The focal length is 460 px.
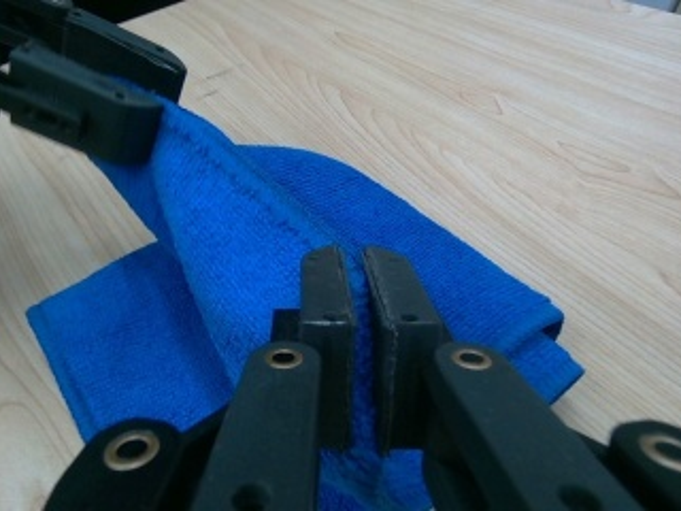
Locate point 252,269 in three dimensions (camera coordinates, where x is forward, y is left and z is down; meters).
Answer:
(0.104, 0.020, 0.003)

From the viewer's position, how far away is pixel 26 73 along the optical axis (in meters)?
0.121

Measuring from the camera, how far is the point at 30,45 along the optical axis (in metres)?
0.122

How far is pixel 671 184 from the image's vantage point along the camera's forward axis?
0.230 m

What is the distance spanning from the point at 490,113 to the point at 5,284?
271 mm

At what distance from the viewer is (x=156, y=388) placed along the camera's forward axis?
158mm

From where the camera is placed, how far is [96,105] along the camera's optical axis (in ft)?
0.419

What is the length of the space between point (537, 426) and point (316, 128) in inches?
9.48

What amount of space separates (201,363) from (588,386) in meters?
0.136

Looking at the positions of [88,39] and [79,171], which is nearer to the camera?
[88,39]

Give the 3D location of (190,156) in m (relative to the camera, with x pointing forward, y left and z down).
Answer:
(0.133, 0.044, -0.029)

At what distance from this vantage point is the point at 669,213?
0.217 meters

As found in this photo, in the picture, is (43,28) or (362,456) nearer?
(362,456)

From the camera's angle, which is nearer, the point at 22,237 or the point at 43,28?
the point at 43,28

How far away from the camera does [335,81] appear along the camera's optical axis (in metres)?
0.309

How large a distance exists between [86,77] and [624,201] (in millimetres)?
228

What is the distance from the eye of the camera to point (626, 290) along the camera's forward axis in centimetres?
19.0
